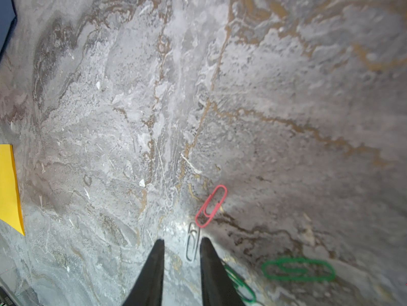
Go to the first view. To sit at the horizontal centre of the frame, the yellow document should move right.
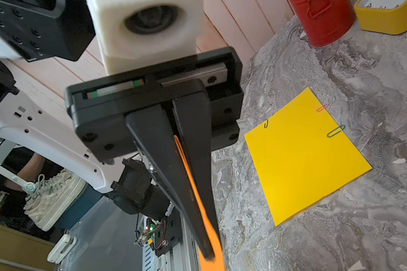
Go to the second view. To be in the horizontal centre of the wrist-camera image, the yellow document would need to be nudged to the left.
